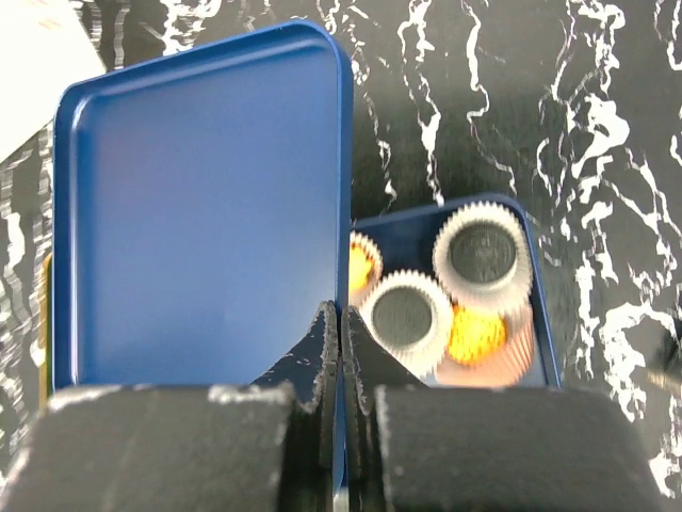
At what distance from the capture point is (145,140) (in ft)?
0.70

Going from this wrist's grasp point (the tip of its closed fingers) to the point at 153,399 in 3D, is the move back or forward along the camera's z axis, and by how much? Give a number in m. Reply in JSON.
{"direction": "back", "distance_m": 0.116}

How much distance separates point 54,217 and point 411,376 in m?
0.23

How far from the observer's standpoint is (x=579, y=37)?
0.30 metres

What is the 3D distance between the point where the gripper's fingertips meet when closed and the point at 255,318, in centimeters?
5.0

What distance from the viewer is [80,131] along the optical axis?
9.28 inches

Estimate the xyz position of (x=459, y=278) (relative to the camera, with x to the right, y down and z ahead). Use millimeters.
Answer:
(85, 14, 310)

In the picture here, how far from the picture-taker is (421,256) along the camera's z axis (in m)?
0.33

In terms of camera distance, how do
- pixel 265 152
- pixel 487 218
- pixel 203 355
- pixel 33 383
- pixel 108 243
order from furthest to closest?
pixel 33 383 → pixel 487 218 → pixel 108 243 → pixel 203 355 → pixel 265 152

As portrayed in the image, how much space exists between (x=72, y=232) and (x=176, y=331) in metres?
0.10

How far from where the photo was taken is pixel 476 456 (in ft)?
0.10

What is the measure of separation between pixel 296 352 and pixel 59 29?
1.393ft

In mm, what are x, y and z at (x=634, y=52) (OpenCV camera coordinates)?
(206, -148, 293)

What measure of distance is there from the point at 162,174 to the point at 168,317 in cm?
7.2

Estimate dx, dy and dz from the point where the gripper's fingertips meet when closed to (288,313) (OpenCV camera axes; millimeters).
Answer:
(-22, 2, 24)

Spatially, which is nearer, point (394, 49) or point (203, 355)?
point (203, 355)

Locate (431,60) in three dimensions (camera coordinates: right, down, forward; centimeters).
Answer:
(6.8, -15.7, 32.6)

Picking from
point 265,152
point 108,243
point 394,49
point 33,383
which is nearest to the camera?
point 265,152

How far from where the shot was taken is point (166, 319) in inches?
8.20

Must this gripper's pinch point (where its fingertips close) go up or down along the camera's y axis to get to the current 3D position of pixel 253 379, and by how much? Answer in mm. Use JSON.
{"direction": "down", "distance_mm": 33}

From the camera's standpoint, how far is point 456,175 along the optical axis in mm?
324

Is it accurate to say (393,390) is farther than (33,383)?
No

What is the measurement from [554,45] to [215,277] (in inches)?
11.59

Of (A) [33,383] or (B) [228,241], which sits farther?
(A) [33,383]

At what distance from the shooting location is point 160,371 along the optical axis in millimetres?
212

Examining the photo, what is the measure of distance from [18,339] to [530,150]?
0.52 m

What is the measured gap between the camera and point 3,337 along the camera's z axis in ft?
1.42
